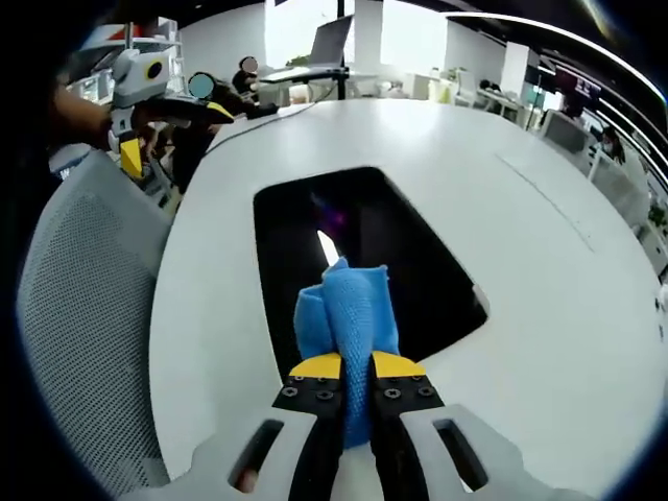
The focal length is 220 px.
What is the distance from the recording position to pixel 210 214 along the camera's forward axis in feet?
0.74

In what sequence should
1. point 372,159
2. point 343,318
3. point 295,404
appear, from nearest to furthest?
1. point 295,404
2. point 343,318
3. point 372,159

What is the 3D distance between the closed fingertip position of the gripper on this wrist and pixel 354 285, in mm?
39

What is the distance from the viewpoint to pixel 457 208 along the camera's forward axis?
0.742 feet

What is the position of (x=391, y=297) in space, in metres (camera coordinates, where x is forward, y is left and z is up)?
(0.154, -0.032, -0.030)

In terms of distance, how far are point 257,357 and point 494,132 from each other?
0.77m

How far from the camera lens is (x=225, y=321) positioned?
144 millimetres

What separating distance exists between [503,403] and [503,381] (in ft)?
0.06

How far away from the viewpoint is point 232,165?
304mm

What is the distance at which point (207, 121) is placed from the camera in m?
0.21

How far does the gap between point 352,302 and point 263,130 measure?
1.504 ft

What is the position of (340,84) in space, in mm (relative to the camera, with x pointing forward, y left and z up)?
(747, 31, 747)

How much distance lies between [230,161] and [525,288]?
44.8cm

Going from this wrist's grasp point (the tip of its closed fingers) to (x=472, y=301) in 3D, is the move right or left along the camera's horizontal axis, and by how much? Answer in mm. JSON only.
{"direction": "right", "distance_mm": 85}

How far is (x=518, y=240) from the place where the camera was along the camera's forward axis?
196 mm

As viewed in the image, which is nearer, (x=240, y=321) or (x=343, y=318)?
(x=343, y=318)

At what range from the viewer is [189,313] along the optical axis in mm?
146

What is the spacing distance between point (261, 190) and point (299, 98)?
4.09m

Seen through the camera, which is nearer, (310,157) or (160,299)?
(160,299)

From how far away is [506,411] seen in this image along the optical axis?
0.10 metres

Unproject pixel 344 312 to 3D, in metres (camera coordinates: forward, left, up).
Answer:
(0.116, 0.001, -0.030)

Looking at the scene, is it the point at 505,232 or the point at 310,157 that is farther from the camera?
the point at 310,157

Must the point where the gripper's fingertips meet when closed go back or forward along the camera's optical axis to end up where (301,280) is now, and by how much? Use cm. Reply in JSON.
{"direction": "forward", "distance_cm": 3.6}

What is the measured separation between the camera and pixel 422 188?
249mm

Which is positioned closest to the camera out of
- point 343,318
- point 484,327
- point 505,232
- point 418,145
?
point 343,318

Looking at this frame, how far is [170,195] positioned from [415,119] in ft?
6.85

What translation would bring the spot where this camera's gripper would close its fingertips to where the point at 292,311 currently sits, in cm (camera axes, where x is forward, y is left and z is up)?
(2.0, 5.0, 1.6)
